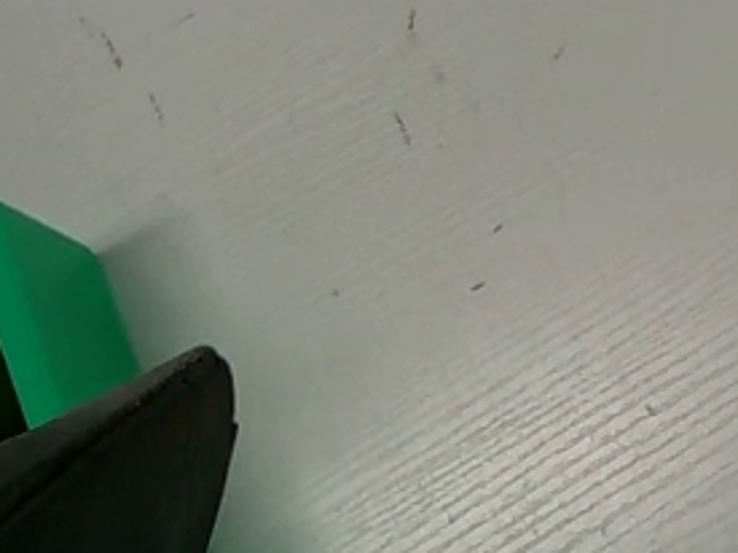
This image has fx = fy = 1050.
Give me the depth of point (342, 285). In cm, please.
Looks like 38.1 cm.
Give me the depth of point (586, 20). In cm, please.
Looks like 37.9 cm.
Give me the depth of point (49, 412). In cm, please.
Looks like 31.3 cm.
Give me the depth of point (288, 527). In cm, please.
Looks like 36.2 cm.
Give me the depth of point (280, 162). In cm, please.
Looks like 40.6 cm.
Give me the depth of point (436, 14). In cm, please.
Looks like 40.2 cm.
